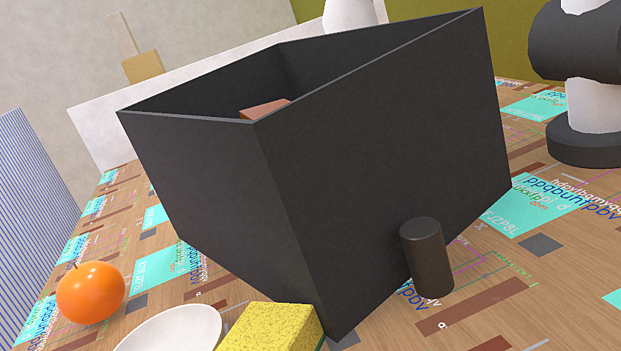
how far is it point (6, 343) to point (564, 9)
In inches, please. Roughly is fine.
Point (6, 343) and point (564, 9) sit about 38 inches from each other.
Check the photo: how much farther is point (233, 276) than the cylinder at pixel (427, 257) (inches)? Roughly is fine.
Point (233, 276) sits deeper in the scene than the cylinder at pixel (427, 257), by 7 inches.
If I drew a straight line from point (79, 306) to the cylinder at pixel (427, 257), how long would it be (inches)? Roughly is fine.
distance from point (79, 306) to the cylinder at pixel (427, 257) is roughly 16 inches
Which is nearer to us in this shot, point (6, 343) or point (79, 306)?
Between point (6, 343) and point (79, 306), the one closer to the camera is point (79, 306).
